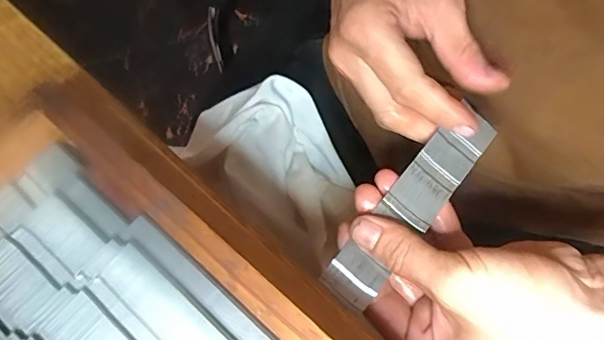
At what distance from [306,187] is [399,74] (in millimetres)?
193

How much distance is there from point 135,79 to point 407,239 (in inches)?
43.58

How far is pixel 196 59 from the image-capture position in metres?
1.16

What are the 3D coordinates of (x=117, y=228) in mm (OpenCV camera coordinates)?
(-81, 26, 209)

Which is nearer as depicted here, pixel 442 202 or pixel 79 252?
pixel 79 252

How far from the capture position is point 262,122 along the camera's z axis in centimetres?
44.6

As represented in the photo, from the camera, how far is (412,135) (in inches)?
11.15

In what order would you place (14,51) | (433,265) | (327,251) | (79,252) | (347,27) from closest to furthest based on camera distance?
(79,252)
(433,265)
(347,27)
(14,51)
(327,251)

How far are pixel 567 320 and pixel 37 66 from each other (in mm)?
317

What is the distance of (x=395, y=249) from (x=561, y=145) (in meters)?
0.14

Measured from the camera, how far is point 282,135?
43.6cm

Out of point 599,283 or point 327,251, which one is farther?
point 327,251

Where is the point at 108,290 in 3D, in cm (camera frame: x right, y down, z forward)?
(-8.1, 5.0, 19.7)

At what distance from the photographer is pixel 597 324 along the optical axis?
0.660 ft

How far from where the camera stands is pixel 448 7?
0.28 m

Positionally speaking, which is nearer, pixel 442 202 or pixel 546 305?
pixel 546 305

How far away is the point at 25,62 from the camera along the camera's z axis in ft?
0.95

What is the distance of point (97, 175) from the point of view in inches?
8.65

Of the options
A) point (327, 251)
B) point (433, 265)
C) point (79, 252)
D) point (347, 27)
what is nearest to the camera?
point (79, 252)

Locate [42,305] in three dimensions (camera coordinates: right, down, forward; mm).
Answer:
(-107, 56, 194)

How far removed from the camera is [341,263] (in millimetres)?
260

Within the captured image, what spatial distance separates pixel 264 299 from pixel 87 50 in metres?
1.38

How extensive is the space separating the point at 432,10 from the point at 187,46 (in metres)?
0.99
